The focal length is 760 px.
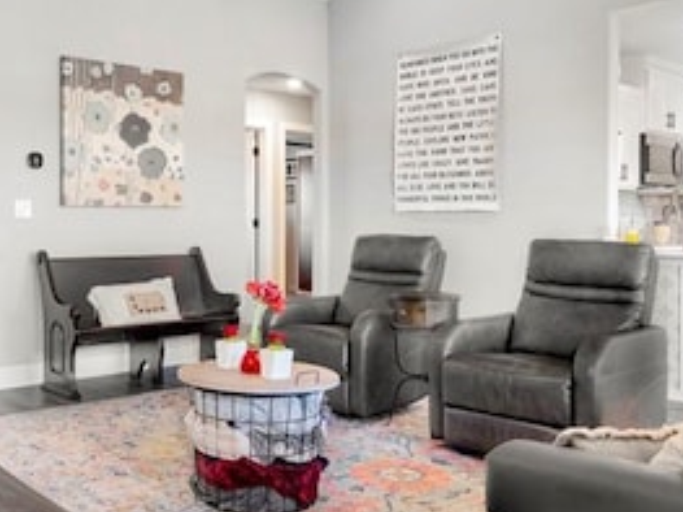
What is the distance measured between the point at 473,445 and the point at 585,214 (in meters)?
2.12

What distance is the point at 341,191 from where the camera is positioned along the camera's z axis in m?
6.69

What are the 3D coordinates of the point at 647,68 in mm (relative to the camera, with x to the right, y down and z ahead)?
(2251, -1440, 6434)

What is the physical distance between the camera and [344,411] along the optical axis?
431 cm

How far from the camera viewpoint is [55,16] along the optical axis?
4.95m

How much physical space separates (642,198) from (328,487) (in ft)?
14.2

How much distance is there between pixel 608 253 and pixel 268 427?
216 centimetres

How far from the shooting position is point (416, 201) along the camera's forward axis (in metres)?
6.14

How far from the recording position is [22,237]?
4817 mm

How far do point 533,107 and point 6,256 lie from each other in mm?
3697

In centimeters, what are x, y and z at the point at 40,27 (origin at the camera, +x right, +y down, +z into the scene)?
(-206, -157, 487)

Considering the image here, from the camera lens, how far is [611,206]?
523 centimetres

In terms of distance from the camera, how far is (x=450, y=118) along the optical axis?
5924mm

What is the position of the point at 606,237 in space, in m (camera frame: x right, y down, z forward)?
(1.59, -0.12, 5.24)

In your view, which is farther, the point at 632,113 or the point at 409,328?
the point at 632,113

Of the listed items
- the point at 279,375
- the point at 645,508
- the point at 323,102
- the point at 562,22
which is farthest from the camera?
the point at 323,102

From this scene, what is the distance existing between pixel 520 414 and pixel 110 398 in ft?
7.85

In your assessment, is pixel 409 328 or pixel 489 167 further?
pixel 489 167

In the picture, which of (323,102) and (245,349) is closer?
(245,349)

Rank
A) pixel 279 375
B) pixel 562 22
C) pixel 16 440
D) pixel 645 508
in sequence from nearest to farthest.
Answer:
pixel 645 508, pixel 279 375, pixel 16 440, pixel 562 22

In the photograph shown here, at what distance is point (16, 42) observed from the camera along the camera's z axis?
474 cm

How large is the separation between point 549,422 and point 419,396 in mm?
1158

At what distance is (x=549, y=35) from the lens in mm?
5454
